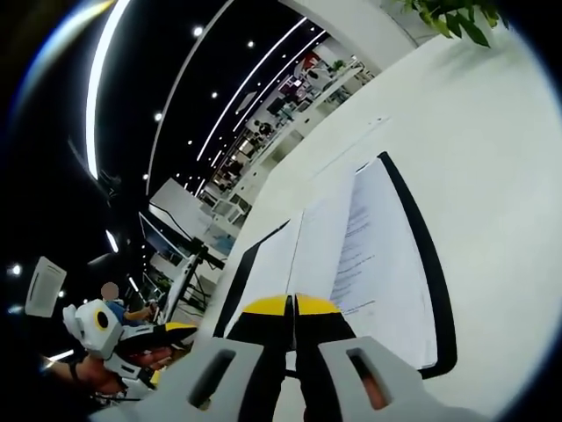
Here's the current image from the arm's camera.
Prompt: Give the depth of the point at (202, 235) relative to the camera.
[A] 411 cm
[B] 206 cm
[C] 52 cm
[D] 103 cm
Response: A

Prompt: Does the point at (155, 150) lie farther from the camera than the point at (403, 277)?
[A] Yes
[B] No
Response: A

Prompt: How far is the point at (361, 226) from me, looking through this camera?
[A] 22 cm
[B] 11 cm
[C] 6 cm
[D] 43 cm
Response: A

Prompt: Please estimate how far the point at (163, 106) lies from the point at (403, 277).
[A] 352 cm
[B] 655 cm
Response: A

